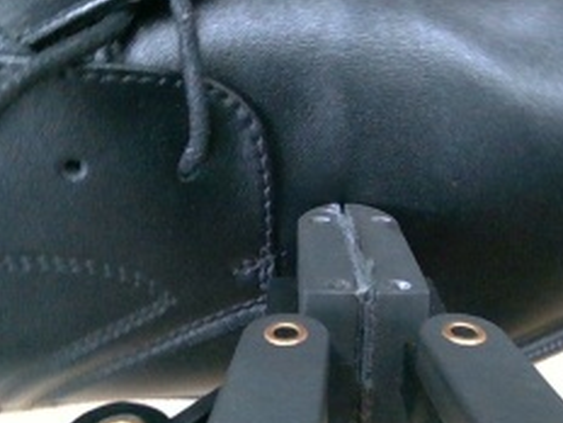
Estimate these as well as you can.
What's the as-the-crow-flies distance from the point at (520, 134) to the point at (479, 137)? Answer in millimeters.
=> 7 millimeters.
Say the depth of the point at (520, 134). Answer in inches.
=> 3.8 inches.
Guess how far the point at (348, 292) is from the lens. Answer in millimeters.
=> 79 millimeters.
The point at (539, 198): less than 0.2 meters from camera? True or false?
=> True.
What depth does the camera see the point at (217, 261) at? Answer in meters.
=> 0.112 meters.
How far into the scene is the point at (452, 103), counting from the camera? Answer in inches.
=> 3.8 inches.
